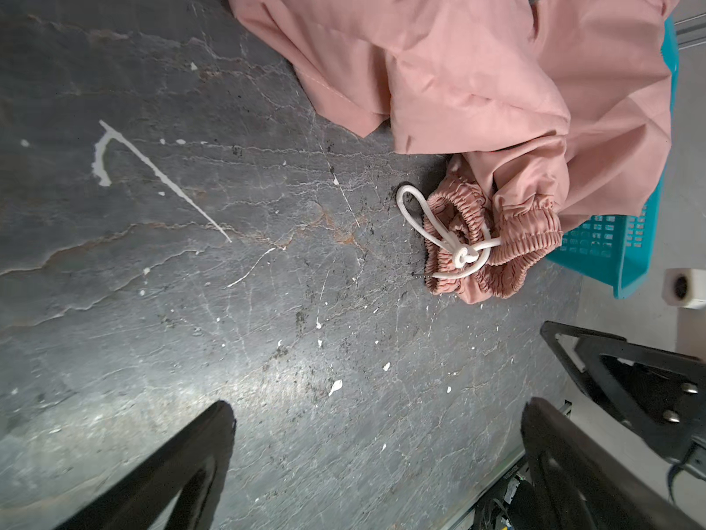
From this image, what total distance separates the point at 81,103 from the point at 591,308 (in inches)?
32.70

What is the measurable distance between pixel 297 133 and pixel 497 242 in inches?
6.60

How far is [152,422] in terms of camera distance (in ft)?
0.530

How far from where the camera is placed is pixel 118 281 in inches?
5.71

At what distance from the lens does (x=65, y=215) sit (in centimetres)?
13.2

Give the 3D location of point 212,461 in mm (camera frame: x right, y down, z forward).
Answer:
(-39, 51, 88)

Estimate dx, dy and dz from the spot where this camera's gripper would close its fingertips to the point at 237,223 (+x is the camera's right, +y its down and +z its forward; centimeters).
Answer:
(-7.1, -6.9, 7.5)

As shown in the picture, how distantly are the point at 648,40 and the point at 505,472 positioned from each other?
52.7cm

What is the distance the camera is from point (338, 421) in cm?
23.5

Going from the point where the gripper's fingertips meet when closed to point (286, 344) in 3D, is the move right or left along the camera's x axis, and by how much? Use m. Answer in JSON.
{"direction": "left", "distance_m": 0.050}

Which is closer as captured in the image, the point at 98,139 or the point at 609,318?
the point at 98,139

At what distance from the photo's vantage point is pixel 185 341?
0.164 meters

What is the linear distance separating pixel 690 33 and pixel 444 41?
0.744 meters

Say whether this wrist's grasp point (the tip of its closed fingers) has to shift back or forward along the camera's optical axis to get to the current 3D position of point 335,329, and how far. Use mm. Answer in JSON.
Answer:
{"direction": "forward", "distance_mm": 125}

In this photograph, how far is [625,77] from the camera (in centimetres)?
19.5

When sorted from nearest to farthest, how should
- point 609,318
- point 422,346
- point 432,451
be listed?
point 422,346 → point 432,451 → point 609,318

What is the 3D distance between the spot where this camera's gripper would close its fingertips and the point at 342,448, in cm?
17.1

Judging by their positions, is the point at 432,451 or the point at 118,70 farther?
the point at 432,451

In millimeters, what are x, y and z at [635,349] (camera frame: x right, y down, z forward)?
(200, 56, 194)

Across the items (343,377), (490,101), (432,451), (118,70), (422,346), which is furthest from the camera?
(432,451)

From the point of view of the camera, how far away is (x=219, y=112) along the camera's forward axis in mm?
157

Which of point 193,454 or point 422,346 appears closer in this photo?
point 193,454

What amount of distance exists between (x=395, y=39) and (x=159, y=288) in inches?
6.34

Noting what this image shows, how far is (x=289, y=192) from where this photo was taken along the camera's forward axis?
18.5 centimetres

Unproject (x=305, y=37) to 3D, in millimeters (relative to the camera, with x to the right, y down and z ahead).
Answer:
(-24, -111, 154)

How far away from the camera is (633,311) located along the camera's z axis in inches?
22.35

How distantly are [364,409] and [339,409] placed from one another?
0.089ft
